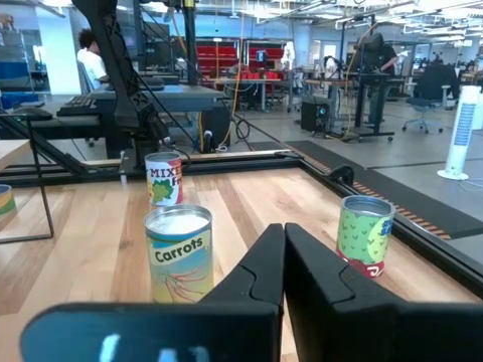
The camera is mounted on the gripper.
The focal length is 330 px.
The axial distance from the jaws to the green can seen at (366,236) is twenty-four centimetres.
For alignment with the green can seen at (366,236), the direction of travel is right.
